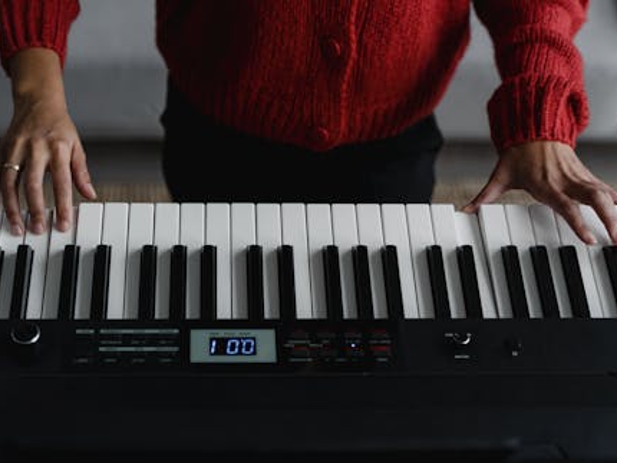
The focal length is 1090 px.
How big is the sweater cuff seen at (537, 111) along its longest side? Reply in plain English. The longest visible dimension of the sweater cuff seen at (537, 111) is 99 mm.
